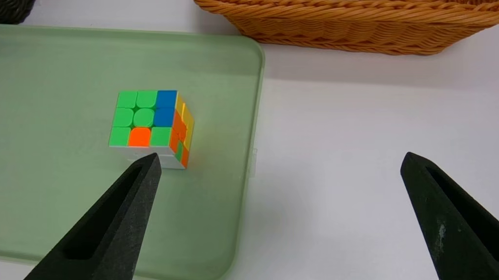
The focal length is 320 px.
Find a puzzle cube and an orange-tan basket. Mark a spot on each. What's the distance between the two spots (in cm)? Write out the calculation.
Puzzle cube: at (153, 119), depth ~ 27.7 cm
Orange-tan basket: at (389, 26), depth ~ 28.7 cm
Gap across the image ~ 22.9 cm
Depth gap = 28.7 - 27.7 = 1.0 cm
Total distance = sqrt(gap across the image**2 + depth gap**2) = sqrt(22.9**2 + 1.0**2) = 22.9 cm
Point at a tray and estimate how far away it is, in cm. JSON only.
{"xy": [31, 81], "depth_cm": 37.2}
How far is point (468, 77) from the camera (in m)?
0.33
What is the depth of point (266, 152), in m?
0.32
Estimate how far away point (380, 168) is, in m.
0.31
